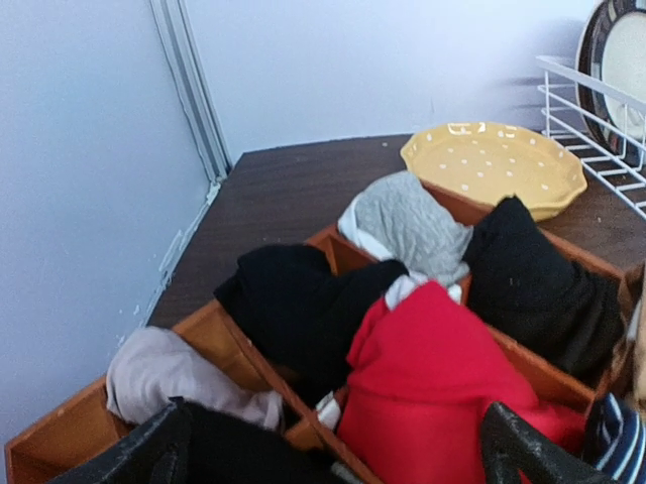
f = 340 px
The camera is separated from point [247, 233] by 12.4 inches.
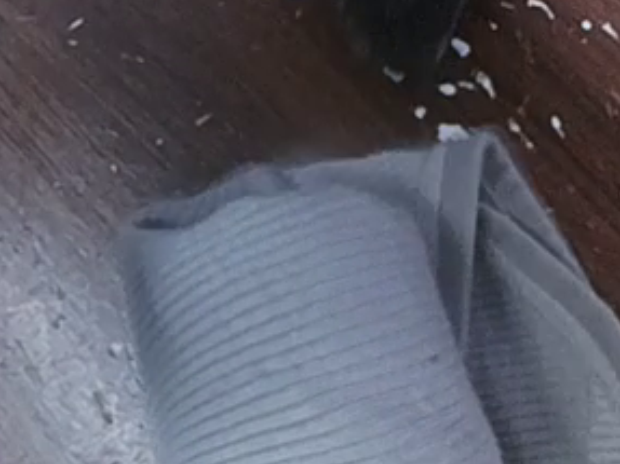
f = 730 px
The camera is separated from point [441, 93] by 5.0 inches.
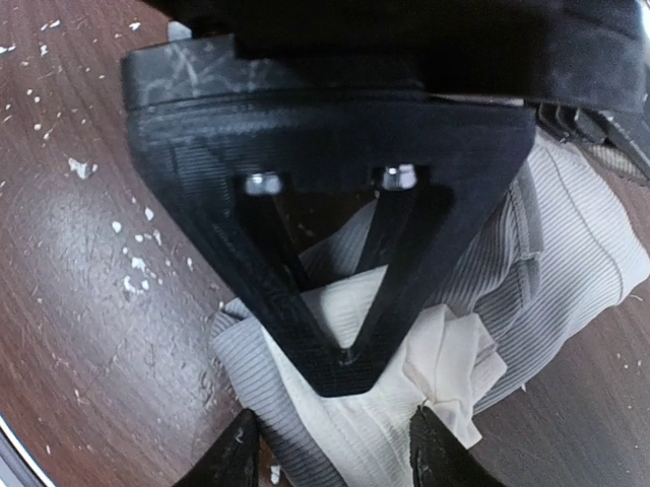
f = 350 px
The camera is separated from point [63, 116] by 4.1 inches.
